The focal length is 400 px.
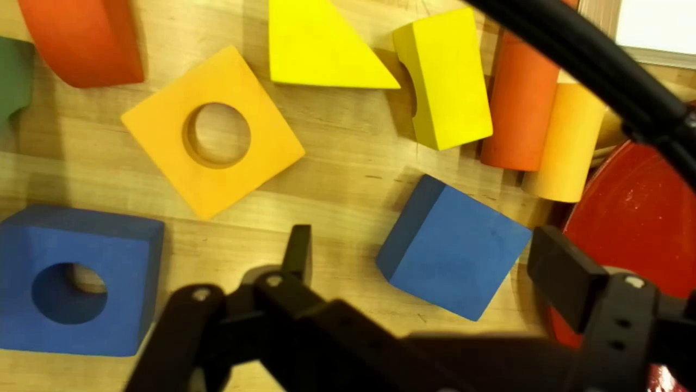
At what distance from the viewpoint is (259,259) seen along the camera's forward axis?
28.1 centimetres

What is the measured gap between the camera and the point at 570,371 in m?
0.074

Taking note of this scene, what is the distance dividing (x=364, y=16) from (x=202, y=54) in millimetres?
105

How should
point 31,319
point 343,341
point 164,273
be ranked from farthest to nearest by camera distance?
point 164,273 > point 31,319 > point 343,341

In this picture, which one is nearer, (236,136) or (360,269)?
(236,136)

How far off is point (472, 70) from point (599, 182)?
0.142 meters

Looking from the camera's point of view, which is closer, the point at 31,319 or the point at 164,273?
the point at 31,319

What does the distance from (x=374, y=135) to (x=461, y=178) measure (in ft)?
0.248

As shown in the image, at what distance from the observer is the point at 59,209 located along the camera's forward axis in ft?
0.790

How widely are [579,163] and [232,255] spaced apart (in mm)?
243

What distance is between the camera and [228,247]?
0.274 meters

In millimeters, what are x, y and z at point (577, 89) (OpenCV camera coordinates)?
(149, -69, 259)

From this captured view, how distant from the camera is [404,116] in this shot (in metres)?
0.276

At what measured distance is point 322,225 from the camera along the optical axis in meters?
0.284

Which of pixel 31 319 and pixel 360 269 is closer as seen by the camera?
pixel 31 319

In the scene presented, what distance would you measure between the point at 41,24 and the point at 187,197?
0.106m

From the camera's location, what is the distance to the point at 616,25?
24.8 cm

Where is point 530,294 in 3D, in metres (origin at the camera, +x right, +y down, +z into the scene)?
(0.154, 0.083, 0.337)

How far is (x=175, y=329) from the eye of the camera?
0.092 metres

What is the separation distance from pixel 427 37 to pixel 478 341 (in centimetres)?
18.5

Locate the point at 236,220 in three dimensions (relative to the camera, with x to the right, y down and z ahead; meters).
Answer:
(-0.076, 0.016, 0.271)

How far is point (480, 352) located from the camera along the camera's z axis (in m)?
0.089

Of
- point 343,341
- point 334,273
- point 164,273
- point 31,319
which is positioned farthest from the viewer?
point 334,273
